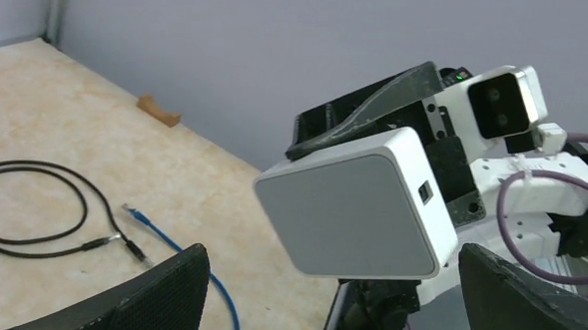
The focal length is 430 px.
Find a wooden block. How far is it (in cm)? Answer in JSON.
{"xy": [170, 118], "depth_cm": 79.9}
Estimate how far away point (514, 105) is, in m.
0.28
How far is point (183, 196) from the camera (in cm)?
68.5
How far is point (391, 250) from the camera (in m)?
0.21
